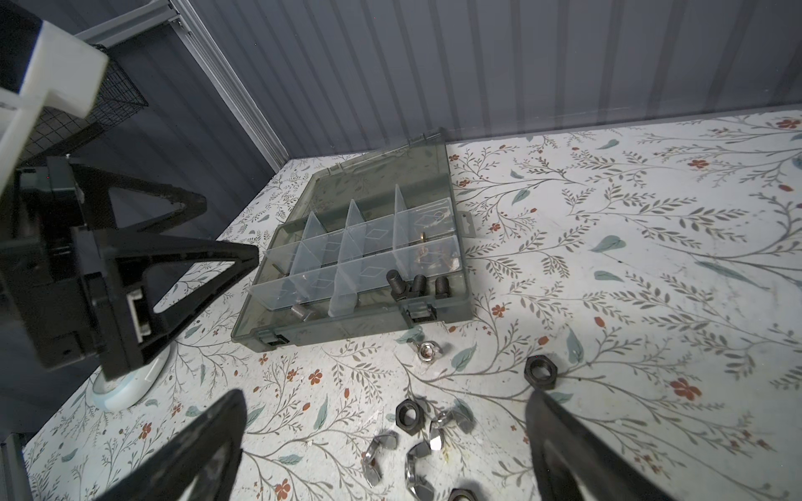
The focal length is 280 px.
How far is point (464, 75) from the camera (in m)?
0.472
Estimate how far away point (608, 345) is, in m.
0.239
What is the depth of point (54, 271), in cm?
13.9
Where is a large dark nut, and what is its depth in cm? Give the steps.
Pixel: (410, 425)
Edge pixels: (397, 406), (422, 426)
Size in the image = sqrt((422 - 397)^2 + (426 - 406)^2) = 32 px
Actual size ≈ 2.7 cm
Depth = focal length * actual size / size in the image = 280 * 2.7 / 32 = 23.6 cm
